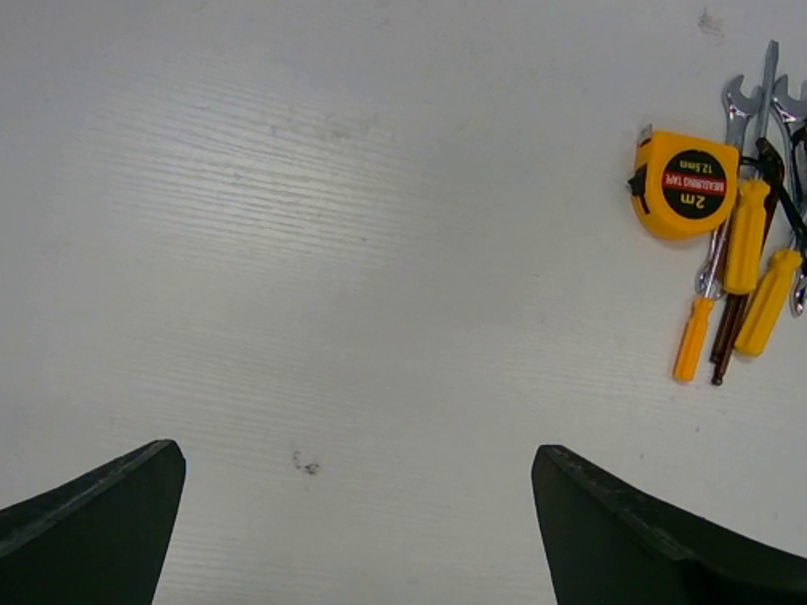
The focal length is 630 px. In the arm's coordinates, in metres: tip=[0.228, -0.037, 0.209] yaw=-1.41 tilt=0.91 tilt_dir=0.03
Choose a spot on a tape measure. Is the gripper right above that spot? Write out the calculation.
Tape measure: pixel (682, 183)
Where the gripper would land: (313, 422)
Offset right in the image: about 0.205 m
Offset up in the image: about 0.135 m
Image right, in the arm's axes = (cos(yaw), sin(yaw)) = (cos(-1.41), sin(-1.41)) = (0.160, -0.987)
Image up, in the arm's axes = (-sin(yaw), cos(yaw)) = (0.987, 0.160)
Move = offset right * image right + offset up * image up = 0.205 * (0.160, -0.987) + 0.135 * (0.987, 0.160) = (0.166, -0.181) m
Target = tip + move = (0.228, -0.037) + (0.166, -0.181) = (0.394, -0.218) m
Length of the move = sqrt(0.166^2 + (-0.181)^2) = 0.246 m
Lined up (within 0.02 m)? 0.246 >= 0.02, so no
